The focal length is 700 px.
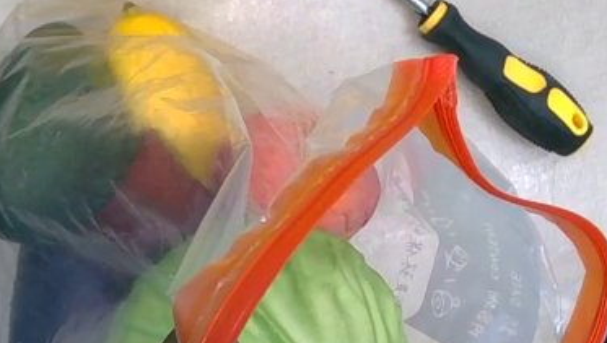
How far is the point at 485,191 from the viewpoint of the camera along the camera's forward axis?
0.369 meters

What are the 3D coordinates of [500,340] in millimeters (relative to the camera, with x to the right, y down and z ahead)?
(108, 94, 394)

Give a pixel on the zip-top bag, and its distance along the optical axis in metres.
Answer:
(471, 283), 0.386 metres

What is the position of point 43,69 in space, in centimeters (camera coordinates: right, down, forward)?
(-9.5, -3.7, 25.0)

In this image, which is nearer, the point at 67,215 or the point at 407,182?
the point at 67,215

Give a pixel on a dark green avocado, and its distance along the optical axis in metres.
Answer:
[48,145], 0.228 metres

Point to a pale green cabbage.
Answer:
(326, 342)

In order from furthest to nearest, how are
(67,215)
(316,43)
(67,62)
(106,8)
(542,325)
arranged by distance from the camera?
(542,325)
(316,43)
(106,8)
(67,62)
(67,215)

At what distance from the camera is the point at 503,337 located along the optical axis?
0.395 m

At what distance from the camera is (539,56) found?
1.233 feet

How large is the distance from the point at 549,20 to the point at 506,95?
2.13 inches

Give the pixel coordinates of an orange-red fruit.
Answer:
[308,161]

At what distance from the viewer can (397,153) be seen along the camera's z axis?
0.365 meters

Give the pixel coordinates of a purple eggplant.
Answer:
[56,316]

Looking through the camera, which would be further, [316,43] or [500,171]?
[500,171]

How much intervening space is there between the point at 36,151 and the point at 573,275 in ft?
0.987

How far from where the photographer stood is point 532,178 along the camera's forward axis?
0.385m

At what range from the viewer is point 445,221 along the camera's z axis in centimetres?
37.8

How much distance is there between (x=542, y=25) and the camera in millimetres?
374

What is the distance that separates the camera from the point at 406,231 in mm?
373

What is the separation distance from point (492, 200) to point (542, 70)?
72 millimetres

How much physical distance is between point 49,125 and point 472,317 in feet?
0.840
